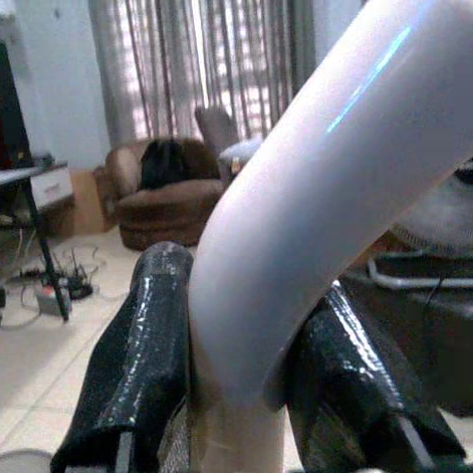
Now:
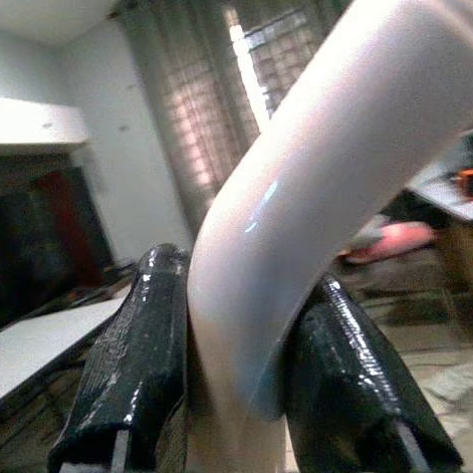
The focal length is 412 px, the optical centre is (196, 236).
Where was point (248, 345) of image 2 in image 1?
moved
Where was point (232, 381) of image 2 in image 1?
moved
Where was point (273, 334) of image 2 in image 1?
moved
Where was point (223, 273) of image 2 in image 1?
moved
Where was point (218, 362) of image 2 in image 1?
moved
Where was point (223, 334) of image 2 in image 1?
moved
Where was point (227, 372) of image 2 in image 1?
moved
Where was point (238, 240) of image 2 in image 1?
moved
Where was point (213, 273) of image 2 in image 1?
moved
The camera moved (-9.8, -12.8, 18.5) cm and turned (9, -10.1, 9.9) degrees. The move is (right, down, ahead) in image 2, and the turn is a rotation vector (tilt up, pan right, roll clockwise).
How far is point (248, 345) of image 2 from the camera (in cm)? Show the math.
In image 1: it moved, so can't triangulate
Estimated depth: about 6.7 cm
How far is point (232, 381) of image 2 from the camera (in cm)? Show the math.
In image 1: it moved, so can't triangulate
Estimated depth: about 6.9 cm
